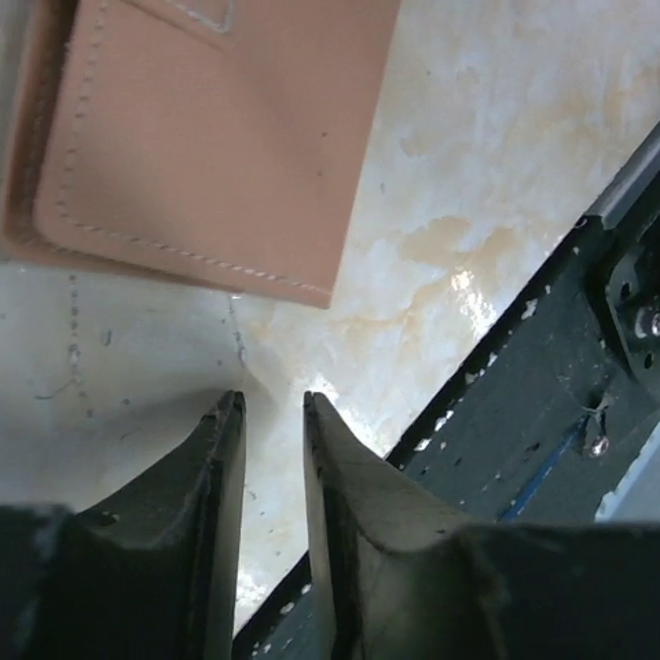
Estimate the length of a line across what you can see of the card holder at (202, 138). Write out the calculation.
Physical size: about 7.6 cm
Edge pixels: (19, 98), (363, 154)
Size in pixels = sqrt((363 - 19)^2 + (154 - 98)^2) = 349 px
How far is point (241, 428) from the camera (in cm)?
14.4
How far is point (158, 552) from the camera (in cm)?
6.6
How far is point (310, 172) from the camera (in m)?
0.13
